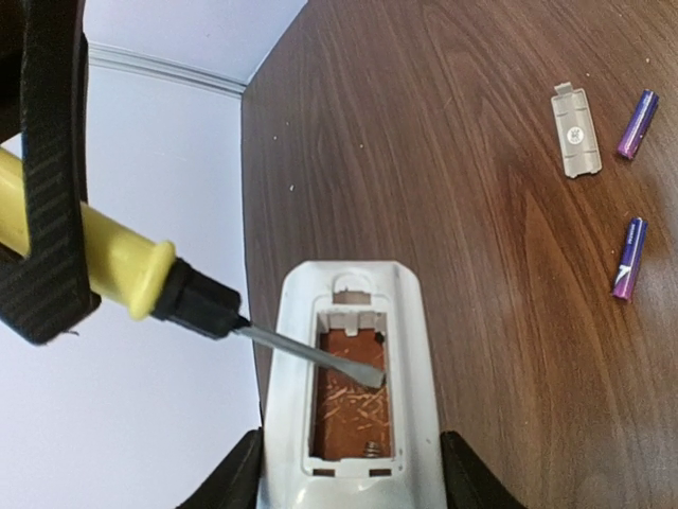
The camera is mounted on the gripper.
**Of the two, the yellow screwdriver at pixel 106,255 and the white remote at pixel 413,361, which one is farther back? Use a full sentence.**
Out of the yellow screwdriver at pixel 106,255 and the white remote at pixel 413,361, the one further from the camera is the white remote.

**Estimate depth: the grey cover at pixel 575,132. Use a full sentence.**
The distance from the camera to the grey cover at pixel 575,132 is 178 mm.

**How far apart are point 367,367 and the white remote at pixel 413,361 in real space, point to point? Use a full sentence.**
A straight line from point 367,367 to the white remote at pixel 413,361 would be 14 mm long.

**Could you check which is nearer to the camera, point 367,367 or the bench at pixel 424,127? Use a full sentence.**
In this photo, of point 367,367 and the bench at pixel 424,127, the one closer to the camera is point 367,367.

